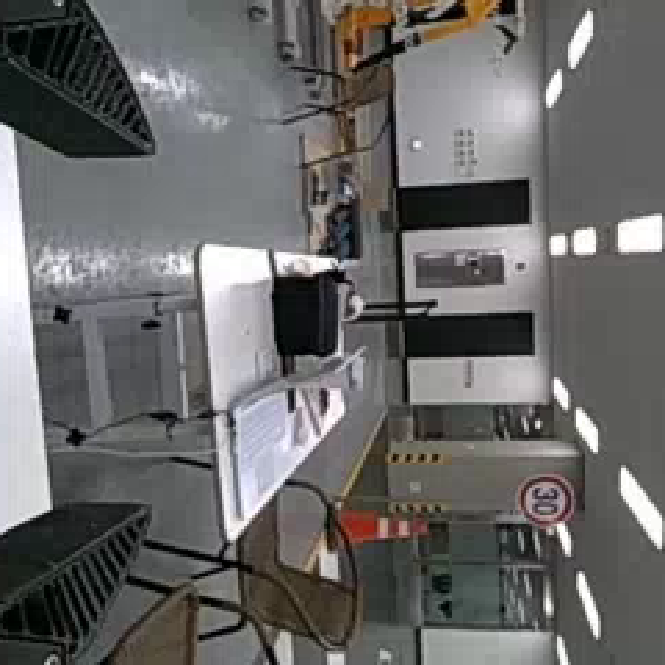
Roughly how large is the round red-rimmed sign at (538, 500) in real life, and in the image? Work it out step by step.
True span ≈ 45.3 cm
Endpoints: (519, 500), (574, 500)
Span in pixels = 574 - 519 = 55 px
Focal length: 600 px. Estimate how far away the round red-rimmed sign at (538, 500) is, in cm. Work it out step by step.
Distance = focal length · true span / span in pixels = 600 · 45.3 / 55 = 494.2 cm
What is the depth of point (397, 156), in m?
10.313
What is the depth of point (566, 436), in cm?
922.6
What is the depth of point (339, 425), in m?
6.283
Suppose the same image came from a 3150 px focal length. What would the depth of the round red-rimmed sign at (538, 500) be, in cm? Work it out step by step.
Distance = focal length · true span / span in pixels = 3150 · 45.3 / 55 = 2594.5 cm
